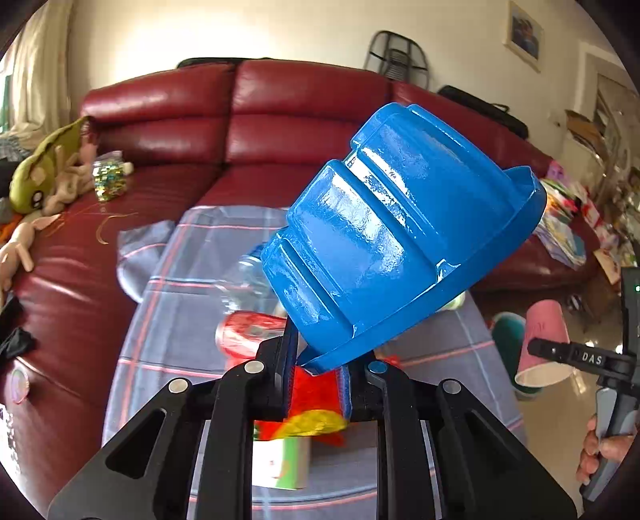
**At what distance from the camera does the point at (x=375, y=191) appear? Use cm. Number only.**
7.4

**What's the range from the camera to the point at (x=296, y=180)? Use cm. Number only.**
84.3

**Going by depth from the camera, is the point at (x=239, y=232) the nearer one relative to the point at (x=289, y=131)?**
Yes

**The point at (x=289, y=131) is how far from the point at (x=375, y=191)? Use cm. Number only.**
99.8

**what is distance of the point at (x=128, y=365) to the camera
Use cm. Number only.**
24.8

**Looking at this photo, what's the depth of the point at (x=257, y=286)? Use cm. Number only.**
35.8

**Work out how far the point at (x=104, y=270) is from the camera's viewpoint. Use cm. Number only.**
38.8

